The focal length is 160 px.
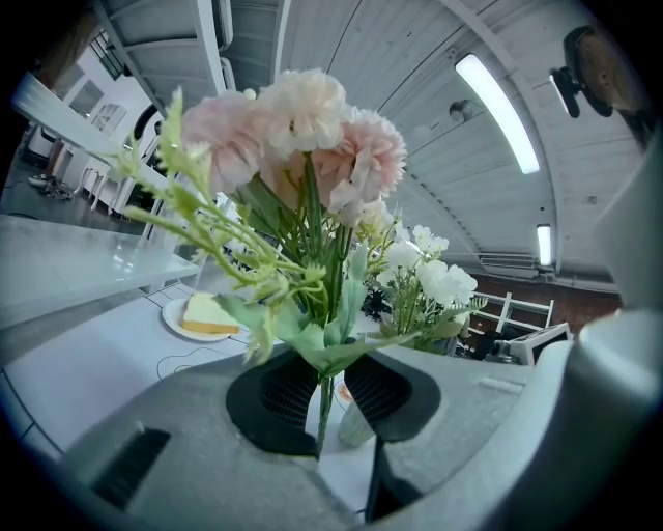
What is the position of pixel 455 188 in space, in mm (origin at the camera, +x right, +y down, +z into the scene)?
(1950, -1151, 1939)

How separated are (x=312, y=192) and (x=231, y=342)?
332mm

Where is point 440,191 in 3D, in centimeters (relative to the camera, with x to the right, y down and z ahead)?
(184.0, -117.8, 217.7)

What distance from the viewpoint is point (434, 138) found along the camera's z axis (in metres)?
1.388

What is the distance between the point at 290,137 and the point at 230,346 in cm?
34.5

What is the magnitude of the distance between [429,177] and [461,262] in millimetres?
2914

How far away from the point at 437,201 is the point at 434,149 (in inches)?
44.69

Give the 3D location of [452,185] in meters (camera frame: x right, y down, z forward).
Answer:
(1.880, -1.187, 1.925)

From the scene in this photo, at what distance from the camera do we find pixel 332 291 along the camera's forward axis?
10.6 cm

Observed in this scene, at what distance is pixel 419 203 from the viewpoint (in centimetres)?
266.5

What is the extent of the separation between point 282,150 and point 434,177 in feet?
9.231

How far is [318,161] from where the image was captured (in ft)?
0.262

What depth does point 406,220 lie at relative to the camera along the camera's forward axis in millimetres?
3503

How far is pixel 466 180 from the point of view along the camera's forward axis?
1686 millimetres

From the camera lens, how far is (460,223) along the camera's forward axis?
262.8cm

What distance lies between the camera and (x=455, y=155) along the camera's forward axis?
1439mm

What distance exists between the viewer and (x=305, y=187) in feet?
0.296
